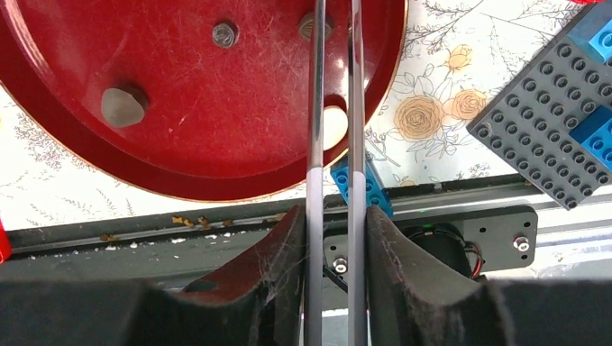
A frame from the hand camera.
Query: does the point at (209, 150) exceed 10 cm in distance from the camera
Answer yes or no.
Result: yes
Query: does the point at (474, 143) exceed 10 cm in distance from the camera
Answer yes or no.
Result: yes
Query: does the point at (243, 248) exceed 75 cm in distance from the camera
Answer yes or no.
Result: no
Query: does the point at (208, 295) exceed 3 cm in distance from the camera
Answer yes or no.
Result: yes
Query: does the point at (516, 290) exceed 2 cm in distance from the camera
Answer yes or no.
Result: yes
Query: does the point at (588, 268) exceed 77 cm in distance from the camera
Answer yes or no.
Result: no
